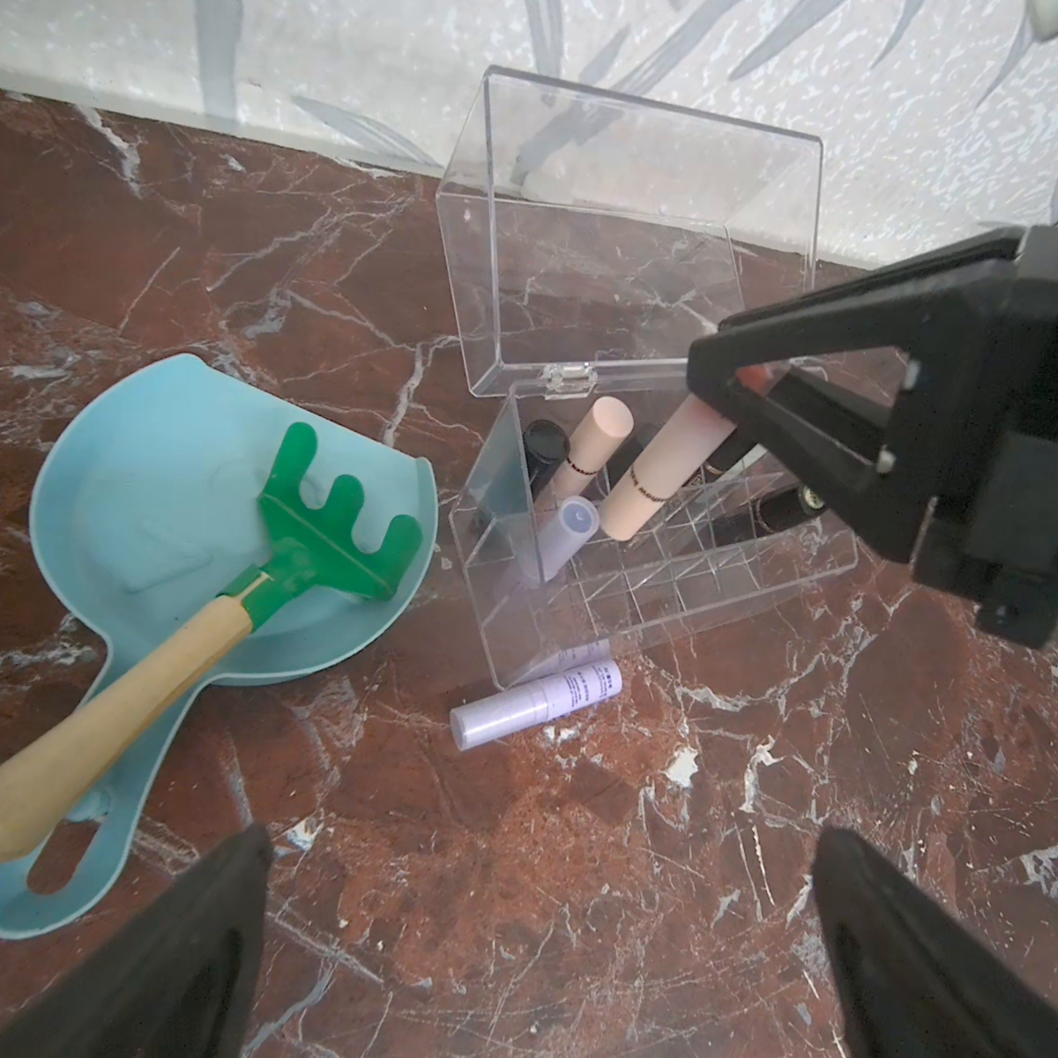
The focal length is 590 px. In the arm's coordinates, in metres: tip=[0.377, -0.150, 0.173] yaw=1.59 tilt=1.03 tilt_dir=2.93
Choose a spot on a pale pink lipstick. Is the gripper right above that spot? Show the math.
Pale pink lipstick: pixel (665, 468)
Where the gripper would land: (382, 874)
Error right in the image ~ 0.068 m
Error up in the image ~ 0.120 m
Image right, in the arm's axes = (cos(yaw), sin(yaw)) = (cos(1.59), sin(1.59)) = (-0.019, 1.000)
Image up, in the arm's axes = (-sin(yaw), cos(yaw)) = (-1.000, -0.019)
Move = error right * image right + error up * image up = 0.068 * (-0.019, 1.000) + 0.120 * (-1.000, -0.019) = (-0.121, 0.066) m
Goal = tip + move = (0.377, -0.150) + (-0.121, 0.066) = (0.256, -0.084) m
Length of the move = sqrt((-0.121)**2 + 0.066**2) = 0.138 m
Lined up (within 0.02 m)? 0.138 >= 0.02, so no
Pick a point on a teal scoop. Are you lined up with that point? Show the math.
Teal scoop: pixel (135, 477)
Where the gripper would land: (382, 874)
Error right in the image ~ -0.121 m
Error up in the image ~ 0.137 m
Image right, in the arm's axes = (cos(yaw), sin(yaw)) = (cos(1.59), sin(1.59)) = (-0.019, 1.000)
Image up, in the arm's axes = (-sin(yaw), cos(yaw)) = (-1.000, -0.019)
Move = error right * image right + error up * image up = -0.121 * (-0.019, 1.000) + 0.137 * (-1.000, -0.019) = (-0.135, -0.124) m
Goal = tip + move = (0.377, -0.150) + (-0.135, -0.124) = (0.242, -0.274) m
Length of the move = sqrt((-0.135)**2 + (-0.124)**2) = 0.183 m
Lined up (within 0.02 m)? 0.183 >= 0.02, so no
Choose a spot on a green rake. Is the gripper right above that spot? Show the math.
Green rake: pixel (337, 532)
Where the gripper would land: (382, 874)
Error right in the image ~ -0.038 m
Error up in the image ~ 0.121 m
Image right, in the arm's axes = (cos(yaw), sin(yaw)) = (cos(1.59), sin(1.59)) = (-0.019, 1.000)
Image up, in the arm's axes = (-sin(yaw), cos(yaw)) = (-1.000, -0.019)
Move = error right * image right + error up * image up = -0.038 * (-0.019, 1.000) + 0.121 * (-1.000, -0.019) = (-0.120, -0.040) m
Goal = tip + move = (0.377, -0.150) + (-0.120, -0.040) = (0.257, -0.190) m
Length of the move = sqrt((-0.120)**2 + (-0.040)**2) = 0.126 m
Lined up (within 0.02 m)? 0.126 >= 0.02, so no
